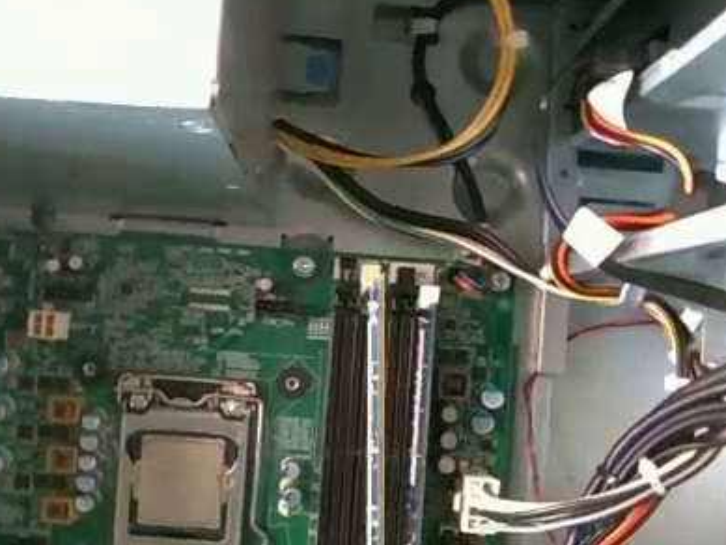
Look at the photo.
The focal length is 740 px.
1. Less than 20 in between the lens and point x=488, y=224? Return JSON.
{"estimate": true}
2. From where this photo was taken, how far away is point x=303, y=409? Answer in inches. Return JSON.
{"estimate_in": 10.7}
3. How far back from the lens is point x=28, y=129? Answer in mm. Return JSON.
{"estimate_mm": 158}
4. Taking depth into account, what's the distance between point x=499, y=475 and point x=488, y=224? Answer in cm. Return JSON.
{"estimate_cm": 9.4}
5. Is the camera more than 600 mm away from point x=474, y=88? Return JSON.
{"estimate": false}
